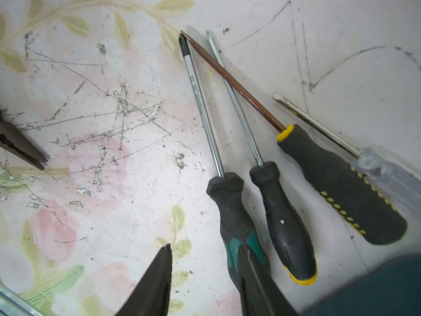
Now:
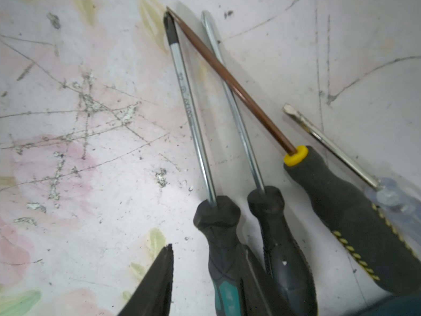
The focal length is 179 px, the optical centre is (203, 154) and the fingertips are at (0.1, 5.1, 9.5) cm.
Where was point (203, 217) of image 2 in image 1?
[213, 185]
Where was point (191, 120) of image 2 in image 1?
[201, 111]
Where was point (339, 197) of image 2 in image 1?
[321, 161]
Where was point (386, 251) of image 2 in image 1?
[367, 206]
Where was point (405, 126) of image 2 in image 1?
[377, 103]
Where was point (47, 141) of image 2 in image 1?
[93, 137]
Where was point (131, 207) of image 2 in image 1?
[156, 188]
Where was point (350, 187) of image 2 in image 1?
[331, 154]
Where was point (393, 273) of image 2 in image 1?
[375, 225]
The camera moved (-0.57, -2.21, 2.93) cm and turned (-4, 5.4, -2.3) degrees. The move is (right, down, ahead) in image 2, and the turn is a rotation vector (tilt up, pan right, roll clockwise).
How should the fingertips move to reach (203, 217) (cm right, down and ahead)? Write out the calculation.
Same point in image 1: (213, 185)
Lens distortion: small
Without the rotation = (213, 185) rotated by (4, -5.4, 2.3) degrees = (195, 172)
Disparity in y = 172 - 217 = -45 px
Pixels from centre = 172 - 154 = 18 px
Depth = (focal length * move down - pixels from centre * move ahead) / disparity = (179 * (-2.21) - 18 * 2.93) / (-45) = (-395.59 - 52.74) / (-45) = -448.33 / (-45) = 10.0 cm
Right of the camera ~ 0.0 cm
Down from the camera ~ 3.3 cm
From the fingertips = (right, down, depth) - fingertips = (0.0, 3.3, 10.0) - (0.1, 5.1, 9.5) = (-0.1, -1.8, 0.5) cm
Between the fingers? maybe
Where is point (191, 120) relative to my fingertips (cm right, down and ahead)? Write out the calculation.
Same point in image 1: (201, 111)
Lens distortion: small, but non-square pixels can throw off triangulation
Depth by eye ~ 11.0 cm
Right of the camera ~ -0.7 cm
Down from the camera ~ -1.9 cm
From the fingertips = (right, down, depth) - fingertips = (-0.7, -1.9, 11.0) - (0.1, 5.1, 9.5) = (-0.8, -7.0, 1.5) cm
Between the fingers? no
